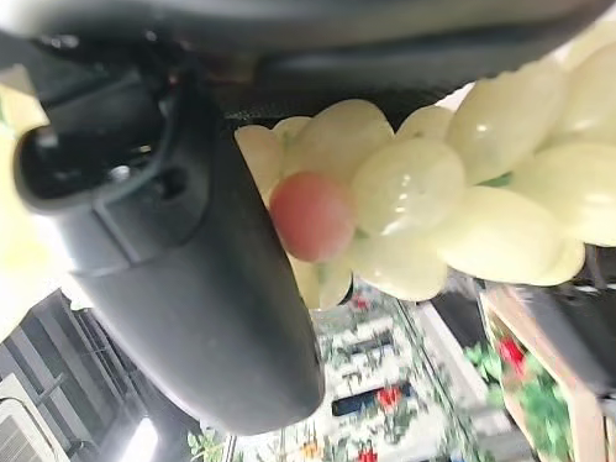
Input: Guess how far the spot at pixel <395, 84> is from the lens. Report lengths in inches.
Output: About 2.7 inches
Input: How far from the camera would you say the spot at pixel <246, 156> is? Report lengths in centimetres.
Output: About 9.6 centimetres
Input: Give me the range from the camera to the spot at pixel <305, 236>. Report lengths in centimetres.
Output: About 8.5 centimetres
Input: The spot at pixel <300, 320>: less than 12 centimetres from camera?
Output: Yep
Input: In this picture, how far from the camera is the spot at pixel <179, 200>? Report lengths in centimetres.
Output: About 5.3 centimetres
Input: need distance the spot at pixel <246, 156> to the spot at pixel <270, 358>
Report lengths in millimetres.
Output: About 51 millimetres
